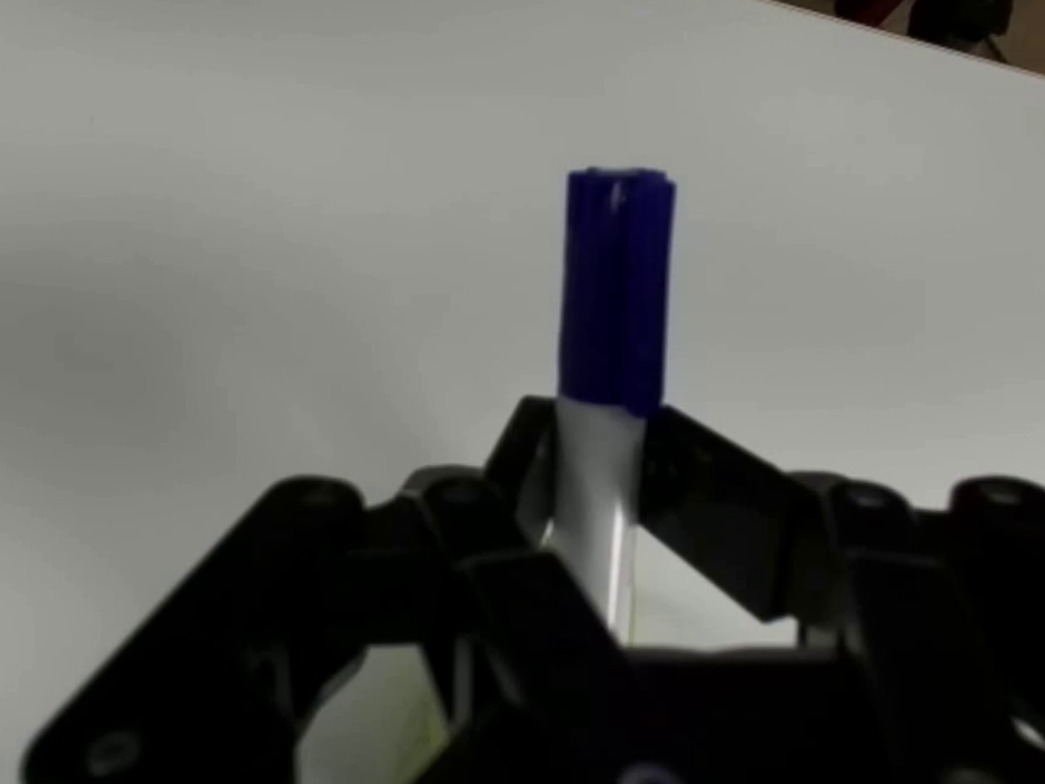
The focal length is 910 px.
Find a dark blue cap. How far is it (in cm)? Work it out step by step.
Position in the image: (620, 198)
Edge pixels: (609, 405), (622, 169)
Apparent size = √((622 − 609)² + (405 − 169)²) = 236 px
Physical size ≈ 4.0 cm
Depth = focal length × physical size / apparent size = 910 × 4.0 / 236 = 15.4 cm
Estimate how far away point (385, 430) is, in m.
0.301
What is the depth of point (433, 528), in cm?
11.9
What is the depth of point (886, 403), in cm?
30.7
